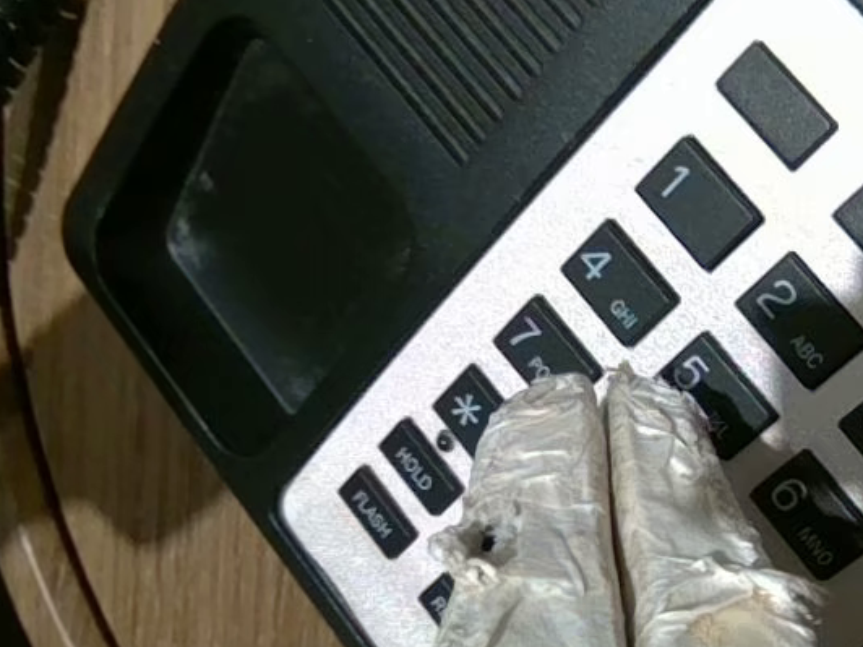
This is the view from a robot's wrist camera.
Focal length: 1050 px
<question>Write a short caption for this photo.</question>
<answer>Wrapped gripper fingers over a phone keypad</answer>
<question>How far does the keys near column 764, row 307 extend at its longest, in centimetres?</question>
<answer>1.5 cm</answer>
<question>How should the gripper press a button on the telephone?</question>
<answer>Close the fingertips and push straight down gently on the middle of one button, without touching its neighbours.</answer>
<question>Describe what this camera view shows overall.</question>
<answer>A black desk telephone with a silvery keypad panel lies at an angle on a wood-grain surface. Two gripper fingers wrapped in wrinkled, whitish material reach in from the bottom and cover part of the keypad. An empty recess and a set of ridged slots can be seen on the black part of the phone.</answer>
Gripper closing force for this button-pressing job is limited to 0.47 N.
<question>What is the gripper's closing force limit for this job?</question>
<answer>0.47 N</answer>
